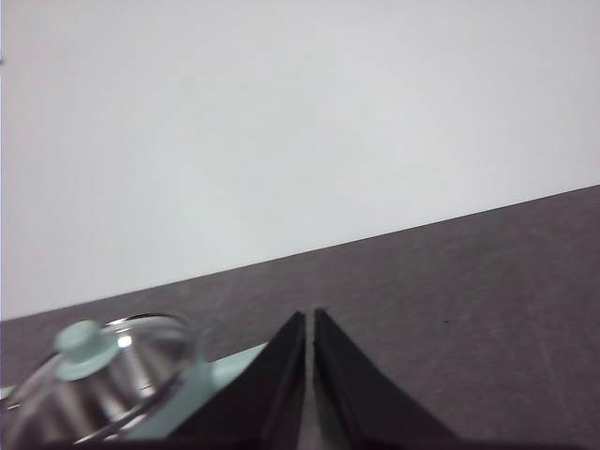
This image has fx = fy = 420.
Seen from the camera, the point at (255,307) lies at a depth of 26 inches.
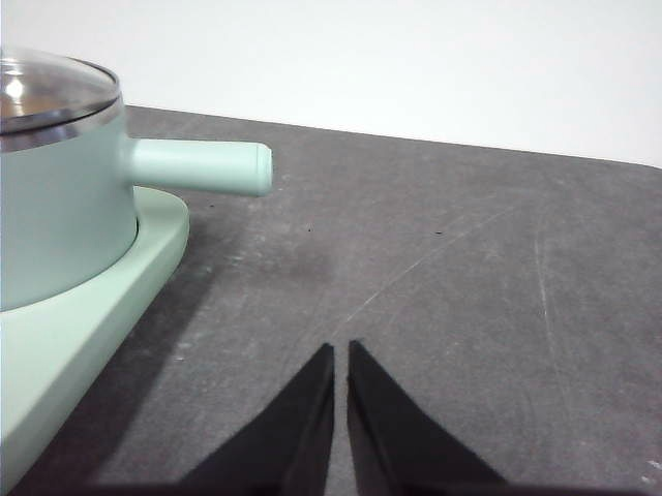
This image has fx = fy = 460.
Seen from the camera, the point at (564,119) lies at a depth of 26 inches.
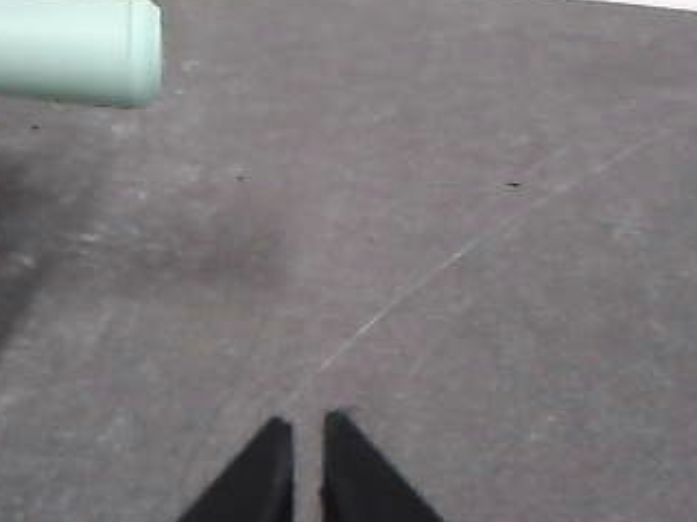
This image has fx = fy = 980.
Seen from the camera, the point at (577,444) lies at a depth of 13 inches.
